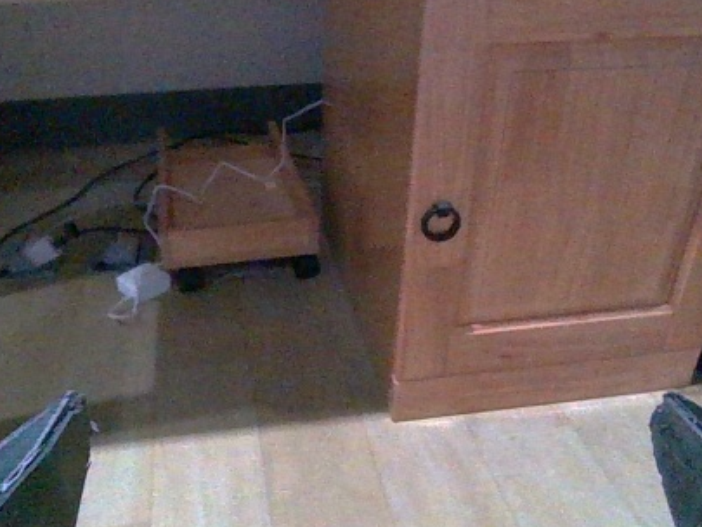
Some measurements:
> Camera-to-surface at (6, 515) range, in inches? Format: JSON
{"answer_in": 2.9}
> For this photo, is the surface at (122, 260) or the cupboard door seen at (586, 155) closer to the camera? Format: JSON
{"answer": "cupboard door seen at (586, 155)"}
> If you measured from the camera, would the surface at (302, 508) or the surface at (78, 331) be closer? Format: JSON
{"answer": "surface at (302, 508)"}
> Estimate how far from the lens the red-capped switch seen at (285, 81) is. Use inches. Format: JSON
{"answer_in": null}
